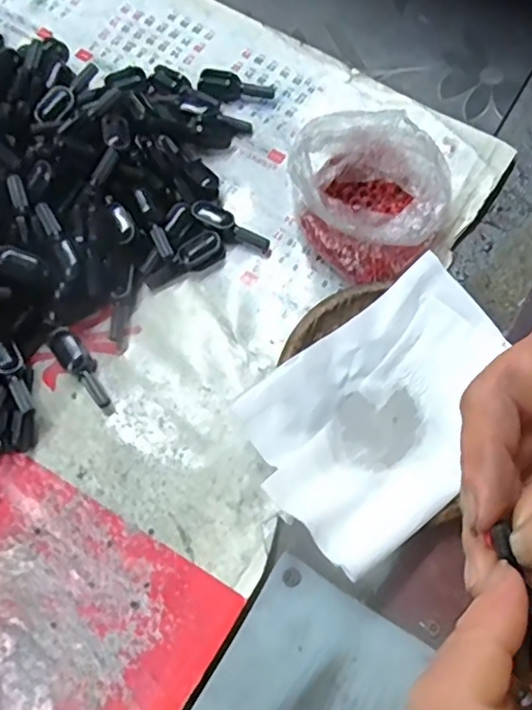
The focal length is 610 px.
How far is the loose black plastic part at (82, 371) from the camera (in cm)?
29.7
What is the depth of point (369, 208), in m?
0.297
